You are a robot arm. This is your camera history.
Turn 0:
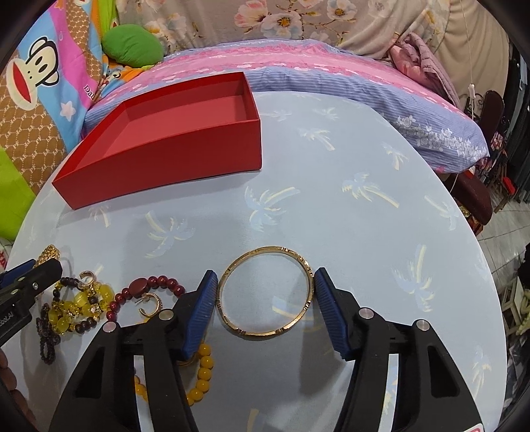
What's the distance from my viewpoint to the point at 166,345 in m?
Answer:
The point at 166,345 appears at a camera distance of 0.057 m.
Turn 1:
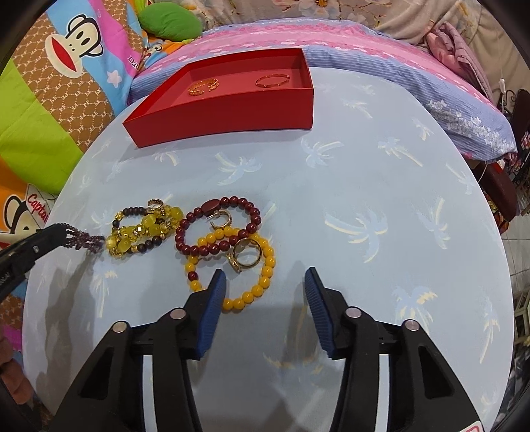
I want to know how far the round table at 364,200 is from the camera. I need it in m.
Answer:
The distance from the camera to the round table at 364,200 comes out to 0.156 m.
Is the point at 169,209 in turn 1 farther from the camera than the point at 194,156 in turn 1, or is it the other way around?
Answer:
When the point at 169,209 in turn 1 and the point at 194,156 in turn 1 are compared by camera distance, the farther is the point at 194,156 in turn 1.
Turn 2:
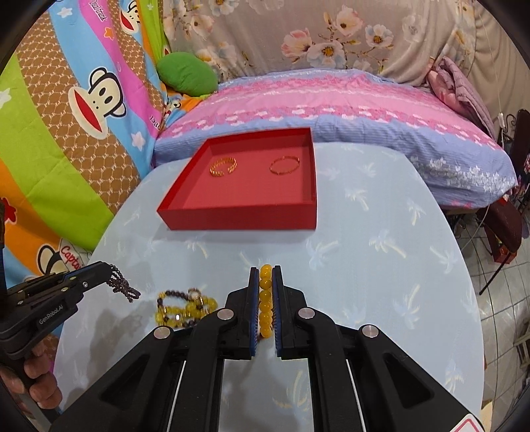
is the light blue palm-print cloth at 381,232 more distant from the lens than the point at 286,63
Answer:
no
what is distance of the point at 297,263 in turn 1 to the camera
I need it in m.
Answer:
The point at 297,263 in turn 1 has a depth from the camera of 0.137 m.
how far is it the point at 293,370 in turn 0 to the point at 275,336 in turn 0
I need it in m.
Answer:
Measured in 3D, the distance from the point at 293,370 in turn 0 to the point at 275,336 in turn 0 is 0.023 m.
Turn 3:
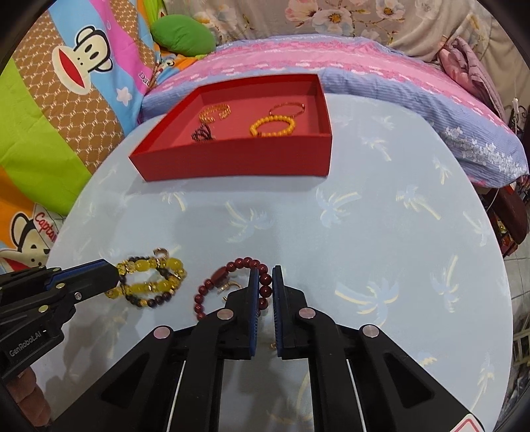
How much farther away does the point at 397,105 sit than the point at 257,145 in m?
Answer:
Behind the point at 257,145, at a greater camera distance, sits the point at 397,105, by 0.124 m.
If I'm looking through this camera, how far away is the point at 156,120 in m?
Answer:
From where the picture was taken, the point at 156,120 is about 0.394 m away.
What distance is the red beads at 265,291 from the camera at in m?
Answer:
Looking through the camera, the red beads at 265,291 are about 0.119 m away.
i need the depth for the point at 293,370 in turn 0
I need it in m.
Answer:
The distance from the camera to the point at 293,370 in turn 0 comes out to 0.092 m.
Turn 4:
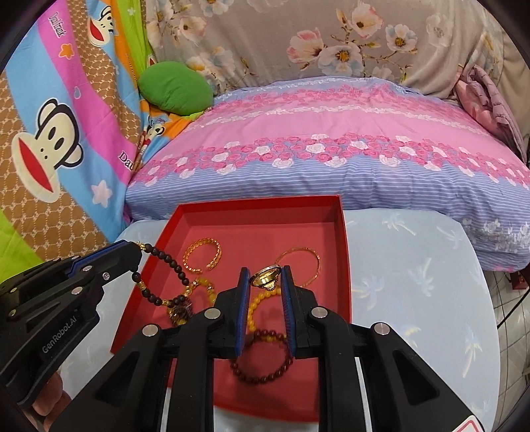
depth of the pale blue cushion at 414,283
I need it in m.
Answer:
The depth of the pale blue cushion at 414,283 is 0.187 m.
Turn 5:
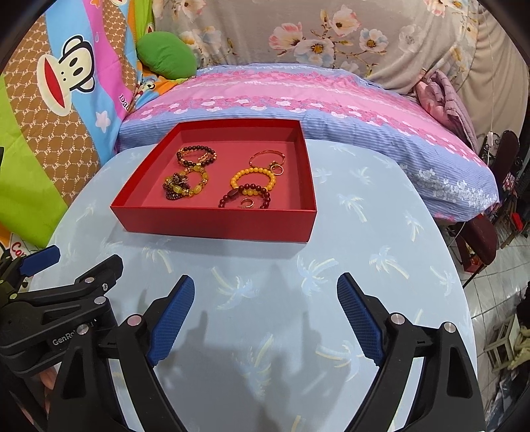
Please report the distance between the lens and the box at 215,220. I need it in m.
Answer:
Measured from the camera, the box at 215,220 is 0.204 m away.
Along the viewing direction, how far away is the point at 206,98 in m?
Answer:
The camera depth at the point at 206,98 is 0.493 m.
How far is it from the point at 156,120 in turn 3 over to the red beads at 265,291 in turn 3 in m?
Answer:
The vector from the point at 156,120 in turn 3 to the red beads at 265,291 in turn 3 has a length of 0.473 m.
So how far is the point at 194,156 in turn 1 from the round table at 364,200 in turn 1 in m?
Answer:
A string stretched from the point at 194,156 in turn 1 to the round table at 364,200 in turn 1 would measure 0.176 m.
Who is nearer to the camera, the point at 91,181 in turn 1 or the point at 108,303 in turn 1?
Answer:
Of the point at 108,303 in turn 1 and the point at 91,181 in turn 1, the one nearer the lens is the point at 108,303 in turn 1.
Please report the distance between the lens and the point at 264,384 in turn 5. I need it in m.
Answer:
The camera depth at the point at 264,384 in turn 5 is 0.134 m.
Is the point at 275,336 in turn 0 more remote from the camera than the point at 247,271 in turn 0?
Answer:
no
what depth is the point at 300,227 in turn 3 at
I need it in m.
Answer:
Seen from the camera, the point at 300,227 in turn 3 lies at a depth of 0.175 m.
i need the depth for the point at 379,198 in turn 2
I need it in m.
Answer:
Seen from the camera, the point at 379,198 in turn 2 lies at a depth of 0.292 m.
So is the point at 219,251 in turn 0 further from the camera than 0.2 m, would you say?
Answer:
no
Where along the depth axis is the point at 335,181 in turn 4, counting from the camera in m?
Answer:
The z-distance from the camera to the point at 335,181 in turn 4 is 0.302 m.
